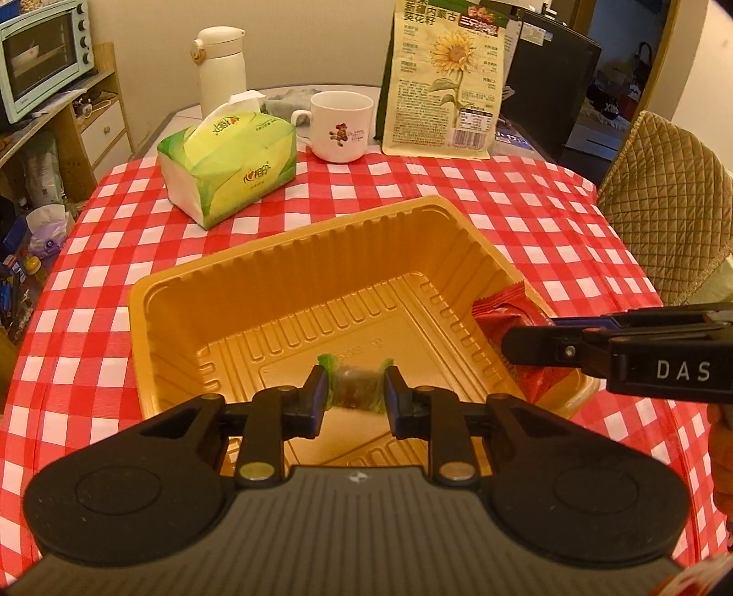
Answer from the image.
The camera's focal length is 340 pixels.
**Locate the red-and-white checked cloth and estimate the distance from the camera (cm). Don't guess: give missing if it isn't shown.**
(527, 220), 41.5cm

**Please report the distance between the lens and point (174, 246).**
It's 31.9cm away.

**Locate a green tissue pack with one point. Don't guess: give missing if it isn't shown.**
(229, 170)

